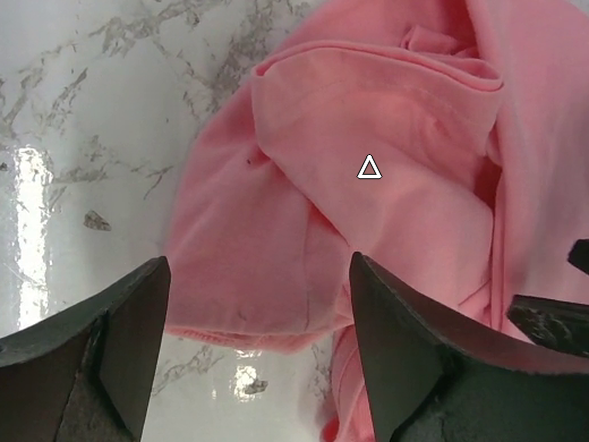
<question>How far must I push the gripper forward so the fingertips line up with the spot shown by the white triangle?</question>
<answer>Approx. 4.1 cm.</answer>
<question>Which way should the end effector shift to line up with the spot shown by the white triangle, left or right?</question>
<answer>Right.</answer>
